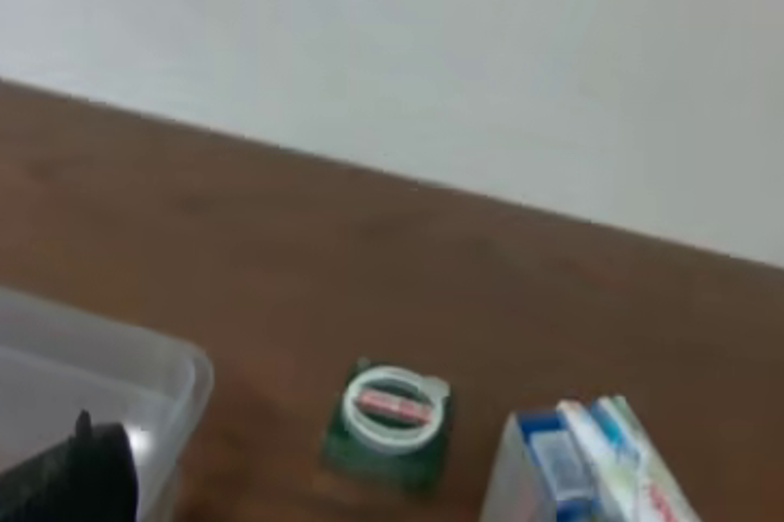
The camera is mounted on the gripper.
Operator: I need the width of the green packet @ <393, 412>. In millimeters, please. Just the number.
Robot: 64
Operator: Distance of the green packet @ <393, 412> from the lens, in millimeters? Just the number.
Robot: 388
